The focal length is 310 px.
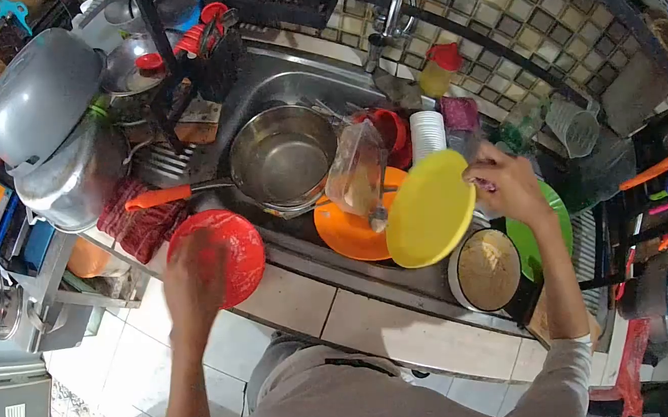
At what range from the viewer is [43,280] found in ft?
1.888

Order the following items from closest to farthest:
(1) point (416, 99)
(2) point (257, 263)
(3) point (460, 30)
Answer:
(2) point (257, 263) < (3) point (460, 30) < (1) point (416, 99)

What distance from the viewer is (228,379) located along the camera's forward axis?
116.3 cm

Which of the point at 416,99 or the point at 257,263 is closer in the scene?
the point at 257,263

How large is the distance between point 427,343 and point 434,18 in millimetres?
609

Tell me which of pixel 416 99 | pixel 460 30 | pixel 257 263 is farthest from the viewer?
pixel 416 99

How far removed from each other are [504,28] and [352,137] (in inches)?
15.48

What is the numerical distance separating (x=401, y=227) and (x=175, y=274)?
34.5 cm

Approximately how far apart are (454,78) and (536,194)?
1.384 feet

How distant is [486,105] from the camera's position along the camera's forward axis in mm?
674

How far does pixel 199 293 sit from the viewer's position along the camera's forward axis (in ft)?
0.980

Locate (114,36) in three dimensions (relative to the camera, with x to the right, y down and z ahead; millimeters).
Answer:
(-443, -368, 451)

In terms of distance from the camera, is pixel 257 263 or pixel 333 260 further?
pixel 333 260

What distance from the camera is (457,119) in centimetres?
62.9

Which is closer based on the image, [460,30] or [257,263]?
[257,263]

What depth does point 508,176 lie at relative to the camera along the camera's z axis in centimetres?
33.2

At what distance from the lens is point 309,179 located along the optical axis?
66.0 centimetres

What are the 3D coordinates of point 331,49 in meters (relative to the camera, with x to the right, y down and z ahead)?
(0.005, -0.366, 0.651)

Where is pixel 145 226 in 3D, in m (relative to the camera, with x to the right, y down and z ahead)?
(-0.322, 0.032, 0.463)

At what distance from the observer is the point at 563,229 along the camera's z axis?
0.562 meters

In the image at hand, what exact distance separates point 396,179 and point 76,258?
1.164 m

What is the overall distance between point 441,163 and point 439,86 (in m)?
0.231

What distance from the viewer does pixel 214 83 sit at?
21.88 inches
